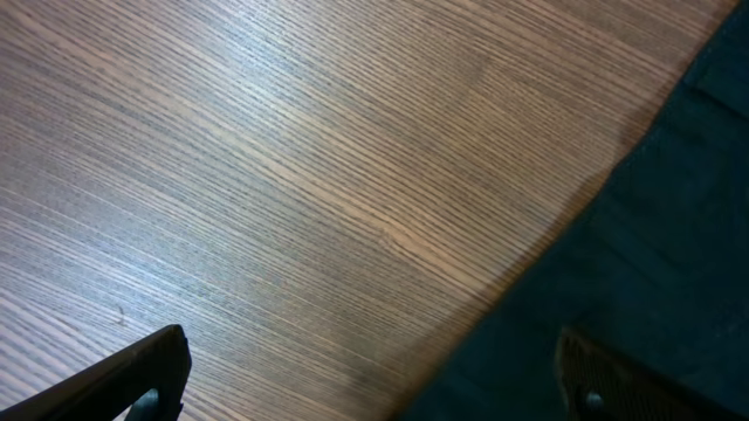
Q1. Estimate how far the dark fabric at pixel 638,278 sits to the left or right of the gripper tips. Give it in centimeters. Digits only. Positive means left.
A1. -13.2

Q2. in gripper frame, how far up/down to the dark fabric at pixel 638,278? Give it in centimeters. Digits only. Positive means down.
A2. 4.1

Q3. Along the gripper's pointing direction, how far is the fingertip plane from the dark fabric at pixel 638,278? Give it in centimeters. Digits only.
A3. 8.3

